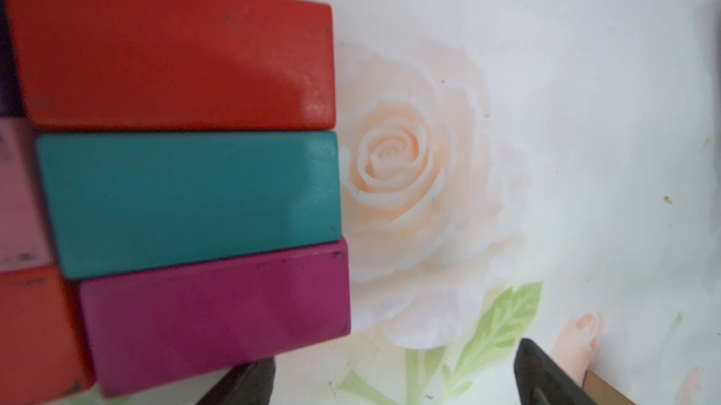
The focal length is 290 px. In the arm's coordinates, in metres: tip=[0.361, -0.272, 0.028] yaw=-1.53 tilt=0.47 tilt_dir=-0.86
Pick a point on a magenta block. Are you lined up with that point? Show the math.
Magenta block: pixel (176, 323)
Spot straight below the gripper: (380, 325)
Offset right in the image: about -0.058 m
Offset up in the image: about 0.023 m
Image right, in the arm's axes = (cos(yaw), sin(yaw)) = (cos(-1.53), sin(-1.53)) = (0.041, -0.999)
Image up, in the arm's axes = (-sin(yaw), cos(yaw)) = (0.999, 0.041)
Move = offset right * image right + offset up * image up = -0.058 * (0.041, -0.999) + 0.023 * (0.999, 0.041) = (0.021, 0.059) m
New position = tip + move = (0.361, -0.272) + (0.021, 0.059) = (0.382, -0.213) m
Length of the move = sqrt(0.021^2 + 0.059^2) = 0.063 m
Lined up (within 0.02 m)? 0.063 >= 0.02, so no
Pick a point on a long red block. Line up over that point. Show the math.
Long red block: pixel (138, 53)
Spot straight below the gripper: (380, 325)
Offset right in the image: about -0.059 m
Offset up in the image: about 0.083 m
Image right, in the arm's axes = (cos(yaw), sin(yaw)) = (cos(-1.53), sin(-1.53)) = (0.041, -0.999)
Image up, in the arm's axes = (-sin(yaw), cos(yaw)) = (0.999, 0.041)
Move = offset right * image right + offset up * image up = -0.059 * (0.041, -0.999) + 0.083 * (0.999, 0.041) = (0.080, 0.062) m
New position = tip + move = (0.361, -0.272) + (0.080, 0.062) = (0.441, -0.210) m
Length of the move = sqrt(0.080^2 + 0.062^2) = 0.101 m
Lined up already (within 0.02 m)? 0.101 >= 0.02, so no
